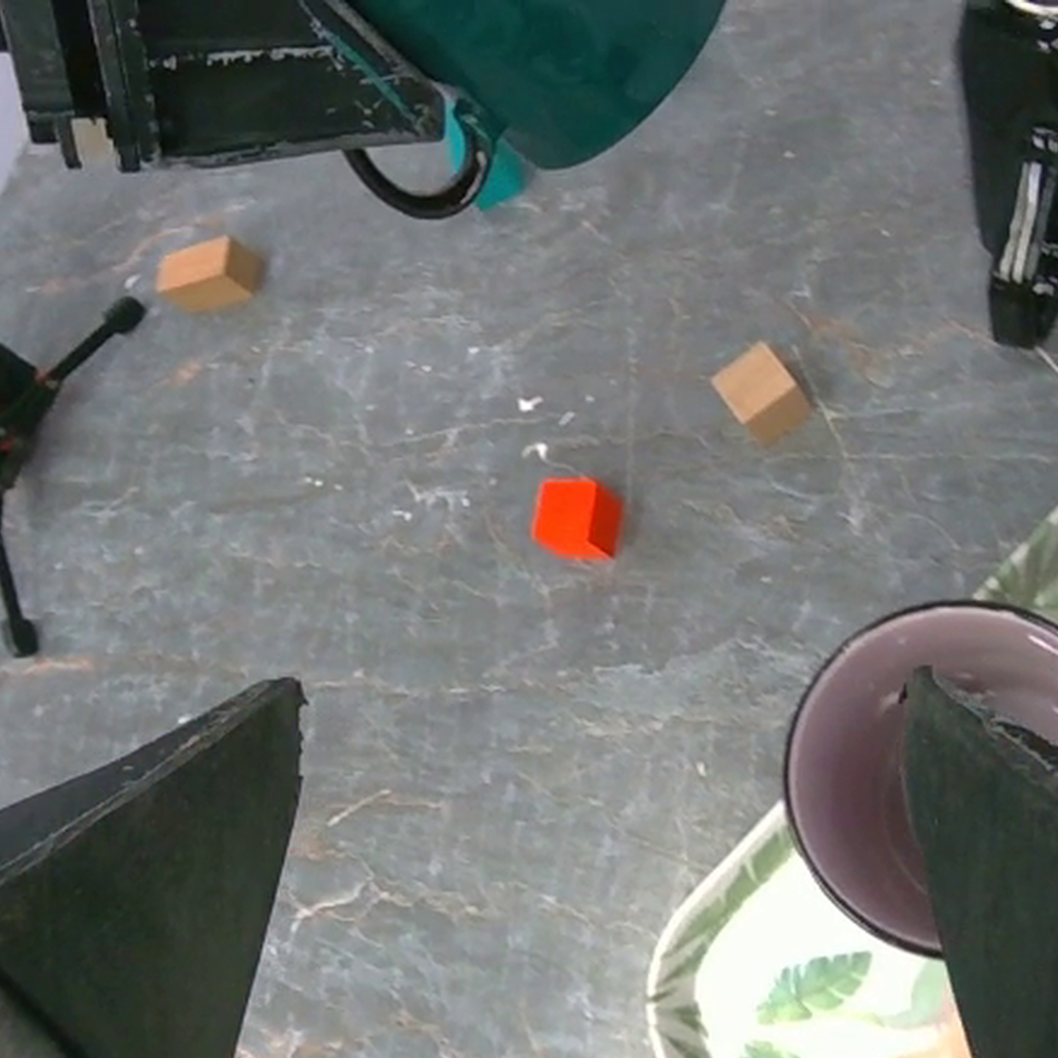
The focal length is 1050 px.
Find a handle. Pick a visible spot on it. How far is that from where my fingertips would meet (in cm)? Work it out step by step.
Where the fingertips would meet: at (598, 699), depth ≈ 15.0 cm
Handle: at (1030, 263), depth ≈ 32.6 cm
Forward = object depth - fingertip depth = 32.6 - 15.0 = 17.6 cm
Right of the fingertips ≈ 13.4 cm
Down from the fingertips ≈ -11.7 cm
Distance = sqrt(forward^2 + right^2 + down^2) = sqrt(17.6^2 + 13.4^2 + (-11.7)^2) = 25.0 cm
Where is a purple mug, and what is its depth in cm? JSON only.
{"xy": [994, 649], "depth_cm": 27.2}
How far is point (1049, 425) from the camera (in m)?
0.365
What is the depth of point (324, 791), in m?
0.455
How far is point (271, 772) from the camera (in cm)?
13.5
